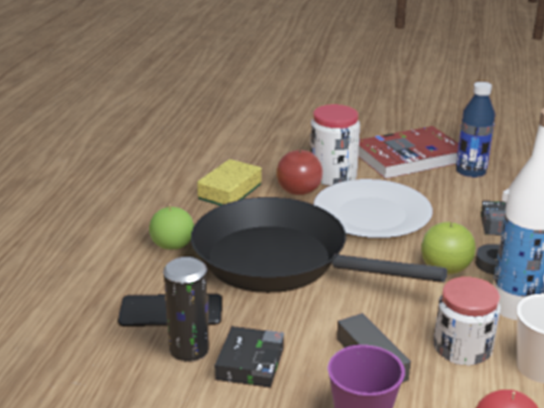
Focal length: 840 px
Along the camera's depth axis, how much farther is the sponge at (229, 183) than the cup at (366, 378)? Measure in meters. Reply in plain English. With the cup at (366, 378) set to zero depth, the sponge at (229, 183) sits at 0.5m.
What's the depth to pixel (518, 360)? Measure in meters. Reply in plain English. In camera coordinates, pixel (518, 360) has a depth of 1.1m.
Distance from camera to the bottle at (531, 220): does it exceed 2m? no
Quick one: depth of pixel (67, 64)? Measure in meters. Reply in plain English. Pixel (67, 64) has a depth from the camera of 2.1m.
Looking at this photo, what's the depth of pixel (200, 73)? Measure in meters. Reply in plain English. The estimated depth of pixel (200, 73) from the camera is 2.0m.
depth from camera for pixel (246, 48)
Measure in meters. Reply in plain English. The distance from the camera to pixel (246, 48) is 2.2m.
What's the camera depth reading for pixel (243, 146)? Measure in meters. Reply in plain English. The camera is separated from pixel (243, 146) by 1.7m.
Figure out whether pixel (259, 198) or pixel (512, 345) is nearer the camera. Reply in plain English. Weighing pixel (512, 345) against pixel (259, 198) for camera distance, the nearer is pixel (512, 345).
